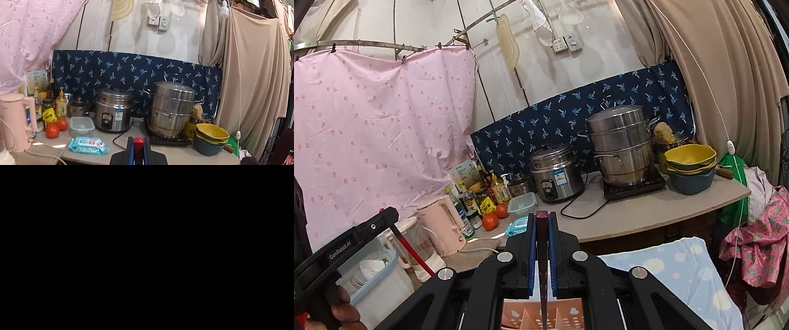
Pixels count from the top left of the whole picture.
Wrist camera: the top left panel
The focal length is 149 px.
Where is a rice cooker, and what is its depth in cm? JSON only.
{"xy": [113, 112], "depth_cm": 89.0}
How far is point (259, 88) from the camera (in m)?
1.009
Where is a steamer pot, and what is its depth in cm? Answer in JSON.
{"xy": [172, 109], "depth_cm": 82.9}
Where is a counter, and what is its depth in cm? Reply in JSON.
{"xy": [198, 160], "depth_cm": 76.0}
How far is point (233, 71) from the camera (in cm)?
102.8
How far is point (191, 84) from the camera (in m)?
1.189
